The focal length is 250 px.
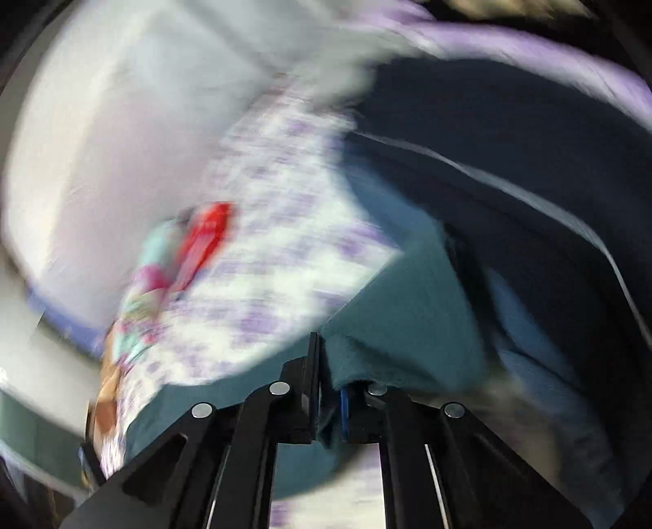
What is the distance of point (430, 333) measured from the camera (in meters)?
0.114

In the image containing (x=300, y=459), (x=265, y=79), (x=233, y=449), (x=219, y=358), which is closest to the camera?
(x=233, y=449)

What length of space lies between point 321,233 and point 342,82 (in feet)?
1.265

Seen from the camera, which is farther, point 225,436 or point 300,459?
point 300,459

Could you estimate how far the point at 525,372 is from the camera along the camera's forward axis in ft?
0.284

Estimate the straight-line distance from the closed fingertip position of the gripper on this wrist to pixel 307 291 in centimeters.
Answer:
9.3

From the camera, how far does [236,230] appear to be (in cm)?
47.2

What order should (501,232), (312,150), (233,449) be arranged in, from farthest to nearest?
(312,150)
(501,232)
(233,449)

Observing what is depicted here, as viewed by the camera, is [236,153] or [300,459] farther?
[236,153]

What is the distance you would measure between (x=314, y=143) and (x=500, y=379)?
1.576ft

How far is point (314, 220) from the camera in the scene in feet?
0.920

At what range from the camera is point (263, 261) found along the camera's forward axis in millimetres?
309

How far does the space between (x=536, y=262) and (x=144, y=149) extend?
3.064 feet

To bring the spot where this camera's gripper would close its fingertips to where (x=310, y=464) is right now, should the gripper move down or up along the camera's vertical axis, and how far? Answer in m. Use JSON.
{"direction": "down", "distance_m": 0.086}

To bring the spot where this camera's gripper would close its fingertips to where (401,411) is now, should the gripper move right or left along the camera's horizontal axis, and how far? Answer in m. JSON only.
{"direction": "right", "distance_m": 0.020}

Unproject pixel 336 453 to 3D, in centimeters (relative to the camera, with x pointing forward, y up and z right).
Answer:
(12.5, -10.8, 0.5)

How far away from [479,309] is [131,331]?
30.18 inches

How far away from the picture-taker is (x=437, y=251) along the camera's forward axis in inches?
5.01

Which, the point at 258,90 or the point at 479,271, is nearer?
the point at 479,271

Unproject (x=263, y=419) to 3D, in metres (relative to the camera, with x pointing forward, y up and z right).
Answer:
(0.062, -0.041, -0.018)

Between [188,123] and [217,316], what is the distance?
611 mm

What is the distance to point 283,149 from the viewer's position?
516 mm

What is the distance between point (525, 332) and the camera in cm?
9.2

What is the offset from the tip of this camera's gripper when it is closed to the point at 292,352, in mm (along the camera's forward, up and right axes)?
(58, -22, -28)

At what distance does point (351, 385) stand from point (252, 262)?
0.904 ft

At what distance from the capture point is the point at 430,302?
0.120m

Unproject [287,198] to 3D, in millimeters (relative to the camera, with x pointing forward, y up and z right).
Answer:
(378, 123, -63)
